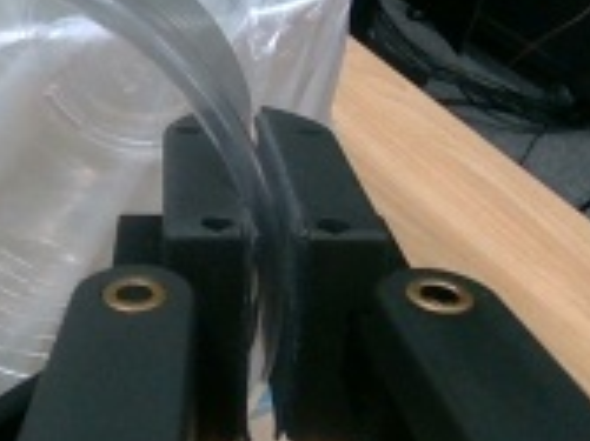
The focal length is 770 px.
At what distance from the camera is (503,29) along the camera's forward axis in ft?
5.386

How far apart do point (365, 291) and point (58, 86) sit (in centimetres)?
11.1

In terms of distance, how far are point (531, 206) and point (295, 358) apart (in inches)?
19.22

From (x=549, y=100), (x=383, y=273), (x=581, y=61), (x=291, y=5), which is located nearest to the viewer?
(x=383, y=273)

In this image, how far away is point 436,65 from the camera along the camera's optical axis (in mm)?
1743

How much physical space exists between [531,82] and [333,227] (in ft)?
5.660

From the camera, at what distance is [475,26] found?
1.680m

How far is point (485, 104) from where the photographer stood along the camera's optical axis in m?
1.719

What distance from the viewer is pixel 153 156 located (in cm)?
17.5

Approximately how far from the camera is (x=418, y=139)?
57.6 centimetres

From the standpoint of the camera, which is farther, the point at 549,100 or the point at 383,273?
the point at 549,100

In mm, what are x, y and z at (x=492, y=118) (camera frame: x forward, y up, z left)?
(1716, 223, -413)

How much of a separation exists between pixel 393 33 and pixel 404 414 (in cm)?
179.6

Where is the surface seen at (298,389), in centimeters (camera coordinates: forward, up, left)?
(8.5, -1.8, 0.0)

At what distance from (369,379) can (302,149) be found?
3.2 cm

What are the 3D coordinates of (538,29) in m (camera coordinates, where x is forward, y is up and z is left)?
(1.596, 0.383, -0.478)

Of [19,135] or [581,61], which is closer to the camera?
[19,135]

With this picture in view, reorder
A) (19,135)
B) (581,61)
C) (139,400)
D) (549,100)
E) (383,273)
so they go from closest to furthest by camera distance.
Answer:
(139,400) < (383,273) < (19,135) < (581,61) < (549,100)

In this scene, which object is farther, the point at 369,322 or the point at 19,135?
the point at 19,135

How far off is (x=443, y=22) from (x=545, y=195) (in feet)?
4.080

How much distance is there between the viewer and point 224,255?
80mm

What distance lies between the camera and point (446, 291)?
0.077m

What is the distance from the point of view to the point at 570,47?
1.590m
